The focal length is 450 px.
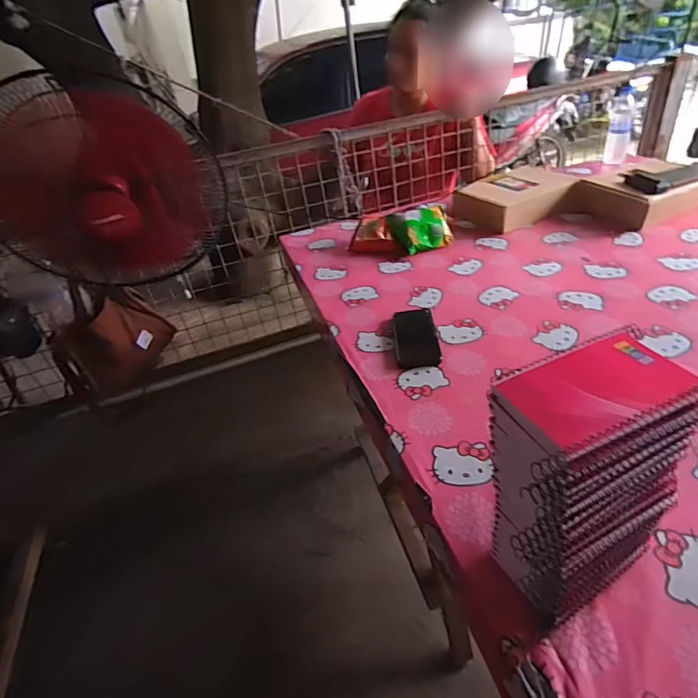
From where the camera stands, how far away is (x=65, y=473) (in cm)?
155.0

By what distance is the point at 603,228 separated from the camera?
1098mm

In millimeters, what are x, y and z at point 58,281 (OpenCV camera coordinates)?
(-725, -168, 1190)

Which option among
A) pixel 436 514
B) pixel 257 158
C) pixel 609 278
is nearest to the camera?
pixel 436 514

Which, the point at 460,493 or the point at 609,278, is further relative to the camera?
the point at 609,278

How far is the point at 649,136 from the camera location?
1577 mm

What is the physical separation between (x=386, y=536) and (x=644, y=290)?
3.750 feet

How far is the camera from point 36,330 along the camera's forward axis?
1277 millimetres

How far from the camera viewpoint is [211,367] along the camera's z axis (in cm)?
159.6

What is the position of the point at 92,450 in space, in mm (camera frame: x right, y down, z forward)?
(-845, 337, 1550)

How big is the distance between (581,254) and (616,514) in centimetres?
79.6

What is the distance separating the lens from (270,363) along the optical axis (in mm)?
1790

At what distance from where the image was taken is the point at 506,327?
824 millimetres

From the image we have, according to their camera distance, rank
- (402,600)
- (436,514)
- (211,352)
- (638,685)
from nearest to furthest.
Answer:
(638,685)
(436,514)
(402,600)
(211,352)

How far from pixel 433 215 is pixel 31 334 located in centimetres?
110.8

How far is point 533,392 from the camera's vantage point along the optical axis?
33.7 cm

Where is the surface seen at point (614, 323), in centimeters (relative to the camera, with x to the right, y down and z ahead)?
(46.9, -4.4, 77.6)

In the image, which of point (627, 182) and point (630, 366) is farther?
point (627, 182)

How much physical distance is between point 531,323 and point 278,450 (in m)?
1.375

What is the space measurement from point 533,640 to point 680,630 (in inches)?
5.48

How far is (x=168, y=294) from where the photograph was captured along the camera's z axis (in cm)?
132.5

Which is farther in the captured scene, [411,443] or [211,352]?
[211,352]

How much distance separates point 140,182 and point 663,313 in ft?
3.885
